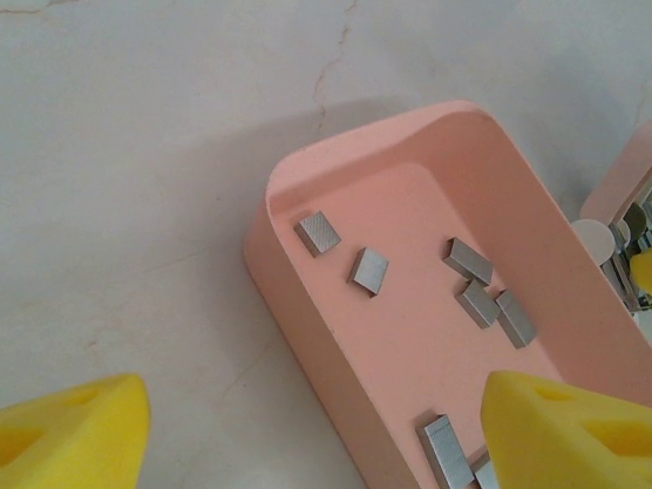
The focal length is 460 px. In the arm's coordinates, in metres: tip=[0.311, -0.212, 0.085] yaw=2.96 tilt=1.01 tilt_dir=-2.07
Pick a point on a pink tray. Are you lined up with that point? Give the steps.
Pink tray: pixel (413, 181)
Spot straight below the gripper: (219, 423)
Error right in the picture ≈ 0.089 m
Error up in the picture ≈ 0.116 m
Picture right, in the arm's axes = (cos(yaw), sin(yaw)) = (cos(2.96), sin(2.96)) = (-0.984, 0.181)
Picture up, in the arm's axes = (-sin(yaw), cos(yaw)) = (-0.181, -0.984)
Move = error right × picture right + error up × picture up = 0.089 × (-0.984, 0.181) + 0.116 × (-0.181, -0.984) = (-0.109, -0.098) m
New position = tip + move = (0.311, -0.212) + (-0.109, -0.098) = (0.202, -0.310) m
Distance to move = √((-0.109)² + (-0.098)²) = 0.147 m
Lined up (within 0.02 m)? 0.147 ≥ 0.02, so no
